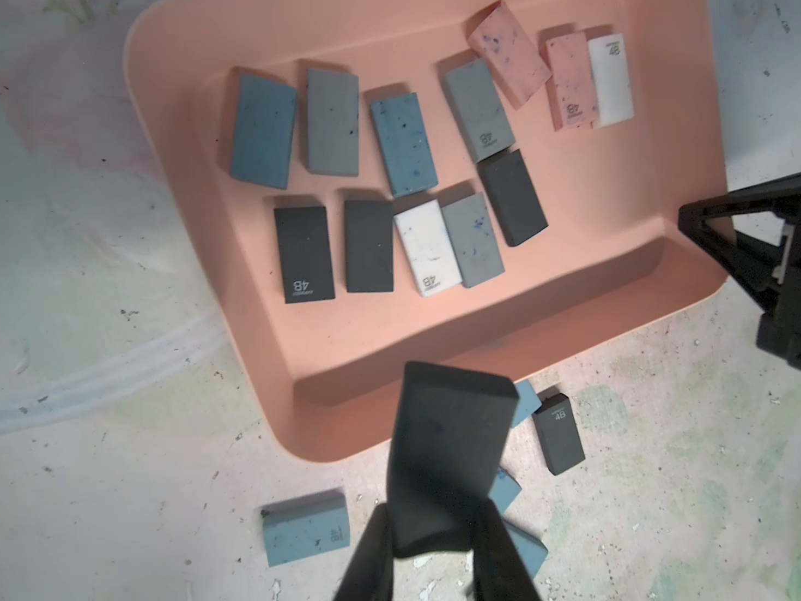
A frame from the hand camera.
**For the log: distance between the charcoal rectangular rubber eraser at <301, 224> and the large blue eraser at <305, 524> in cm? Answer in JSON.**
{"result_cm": 15.6}

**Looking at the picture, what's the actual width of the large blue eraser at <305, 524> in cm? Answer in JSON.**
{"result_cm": 3.1}

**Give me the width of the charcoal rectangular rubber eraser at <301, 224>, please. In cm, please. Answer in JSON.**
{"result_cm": 2.4}

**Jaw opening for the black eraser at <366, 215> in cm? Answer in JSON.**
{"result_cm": 2.4}

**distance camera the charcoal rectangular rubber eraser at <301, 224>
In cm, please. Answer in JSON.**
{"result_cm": 18.3}

